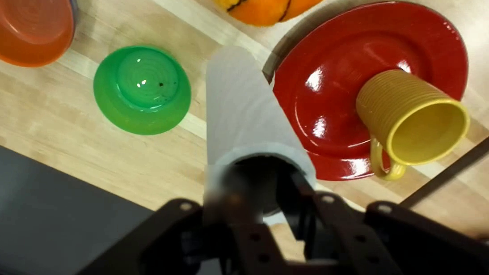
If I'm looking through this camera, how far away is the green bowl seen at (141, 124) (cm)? Approximately 43.8 centimetres.
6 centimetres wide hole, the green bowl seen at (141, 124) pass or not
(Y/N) N.
